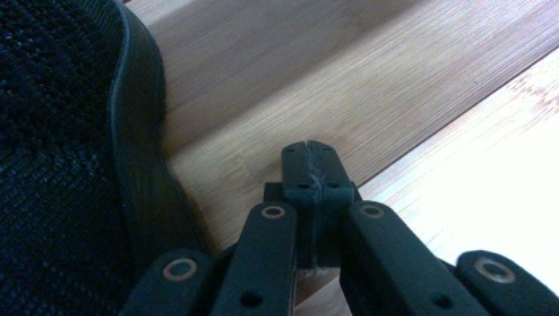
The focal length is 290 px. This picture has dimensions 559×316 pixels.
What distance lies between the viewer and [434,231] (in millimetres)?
102

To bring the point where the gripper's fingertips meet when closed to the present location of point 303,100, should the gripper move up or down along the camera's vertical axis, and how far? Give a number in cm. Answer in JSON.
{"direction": "up", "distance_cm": 3.4}

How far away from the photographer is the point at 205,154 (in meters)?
0.129

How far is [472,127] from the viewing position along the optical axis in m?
0.113

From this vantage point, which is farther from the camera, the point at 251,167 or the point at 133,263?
the point at 251,167

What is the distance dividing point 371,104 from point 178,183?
9.0 cm

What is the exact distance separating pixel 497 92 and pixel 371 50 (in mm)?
56

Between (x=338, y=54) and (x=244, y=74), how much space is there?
1.87 inches

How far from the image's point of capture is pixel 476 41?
128mm

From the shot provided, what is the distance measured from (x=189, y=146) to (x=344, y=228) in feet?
0.286

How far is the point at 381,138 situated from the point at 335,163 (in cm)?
4.1

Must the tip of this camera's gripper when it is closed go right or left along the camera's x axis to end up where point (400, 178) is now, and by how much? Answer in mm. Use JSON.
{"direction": "right", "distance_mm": 37}

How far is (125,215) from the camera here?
0.088 m

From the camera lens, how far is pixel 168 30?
17.0 centimetres

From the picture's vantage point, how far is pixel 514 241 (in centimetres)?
9.7

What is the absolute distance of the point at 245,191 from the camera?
0.115 metres

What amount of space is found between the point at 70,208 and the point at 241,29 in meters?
0.120

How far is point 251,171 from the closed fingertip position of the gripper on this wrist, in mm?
23

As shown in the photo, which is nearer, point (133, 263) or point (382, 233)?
point (382, 233)

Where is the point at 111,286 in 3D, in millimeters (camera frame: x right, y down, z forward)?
(-49, 37, 82)

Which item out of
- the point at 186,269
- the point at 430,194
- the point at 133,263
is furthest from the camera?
the point at 430,194

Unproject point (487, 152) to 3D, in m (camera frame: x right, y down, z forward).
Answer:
(0.079, -0.002, 0.109)

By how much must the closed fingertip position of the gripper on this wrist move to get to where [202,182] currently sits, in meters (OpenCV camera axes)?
(-0.043, 0.003, 0.011)

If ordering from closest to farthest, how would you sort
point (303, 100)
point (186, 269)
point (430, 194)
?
point (186, 269)
point (430, 194)
point (303, 100)

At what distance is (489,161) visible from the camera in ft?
0.356

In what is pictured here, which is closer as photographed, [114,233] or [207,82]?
[114,233]

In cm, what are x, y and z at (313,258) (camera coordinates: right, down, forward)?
(0.9, 2.8, 8.1)
